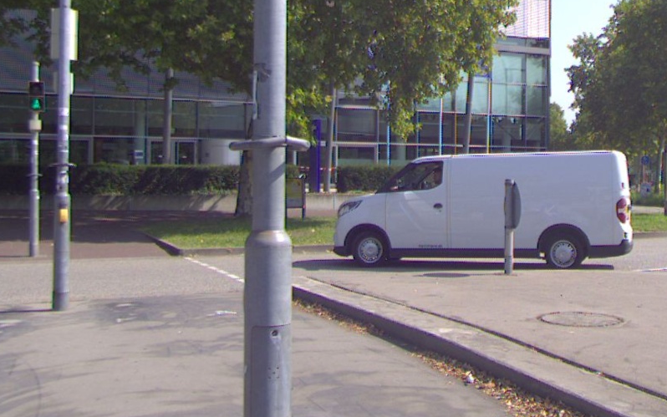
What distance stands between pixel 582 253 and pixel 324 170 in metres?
28.8

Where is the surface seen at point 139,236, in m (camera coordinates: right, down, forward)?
(-4.29, 0.56, 19.08)

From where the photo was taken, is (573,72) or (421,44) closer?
(421,44)

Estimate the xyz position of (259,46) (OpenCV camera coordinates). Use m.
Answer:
(-0.24, -0.52, 2.74)

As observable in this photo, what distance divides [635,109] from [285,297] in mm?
44974

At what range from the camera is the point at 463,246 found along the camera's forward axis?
1347 cm

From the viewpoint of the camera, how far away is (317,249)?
649 inches

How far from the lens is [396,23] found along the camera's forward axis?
75.1ft

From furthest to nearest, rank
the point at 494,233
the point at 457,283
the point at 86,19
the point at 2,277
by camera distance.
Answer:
the point at 86,19 → the point at 494,233 → the point at 2,277 → the point at 457,283

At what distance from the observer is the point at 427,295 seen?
26.5 feet

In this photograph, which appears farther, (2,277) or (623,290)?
(2,277)

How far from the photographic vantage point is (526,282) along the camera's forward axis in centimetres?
923

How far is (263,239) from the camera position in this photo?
108 inches

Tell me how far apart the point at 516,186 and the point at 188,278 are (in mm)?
5273

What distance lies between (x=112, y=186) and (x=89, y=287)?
2045 centimetres

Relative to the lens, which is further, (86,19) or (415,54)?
(415,54)

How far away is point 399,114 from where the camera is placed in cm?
2652

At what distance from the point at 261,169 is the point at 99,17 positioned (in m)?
16.9

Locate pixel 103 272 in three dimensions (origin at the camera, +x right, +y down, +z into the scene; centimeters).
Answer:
(-335, 90, 1266)

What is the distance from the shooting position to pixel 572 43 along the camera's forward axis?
222 feet

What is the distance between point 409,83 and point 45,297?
44.1ft

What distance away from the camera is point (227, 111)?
51.6 metres

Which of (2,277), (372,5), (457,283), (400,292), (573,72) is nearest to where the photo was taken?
(400,292)
